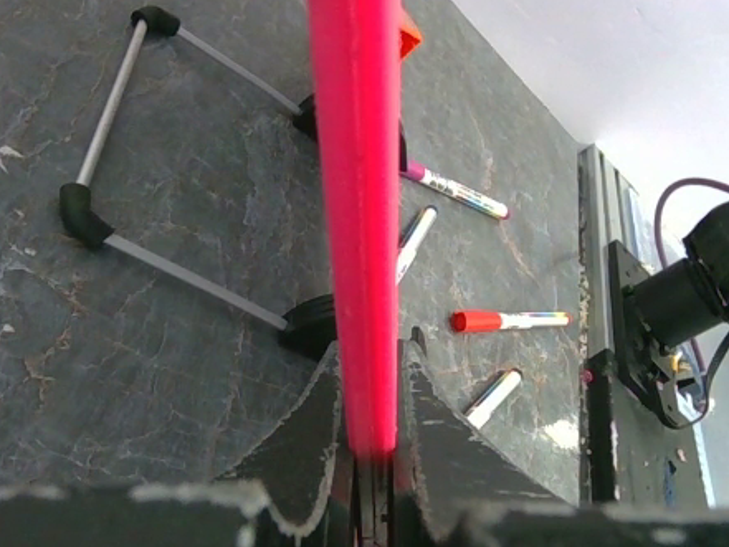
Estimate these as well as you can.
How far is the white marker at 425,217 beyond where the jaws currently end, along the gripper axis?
Around 0.220m to go.
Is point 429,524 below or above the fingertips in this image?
In the image, point 429,524 is below the fingertips.
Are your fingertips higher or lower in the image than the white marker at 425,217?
In the image, the fingertips appear lower than the white marker at 425,217.
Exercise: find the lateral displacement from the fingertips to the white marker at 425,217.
Just about 0.026m to the right.
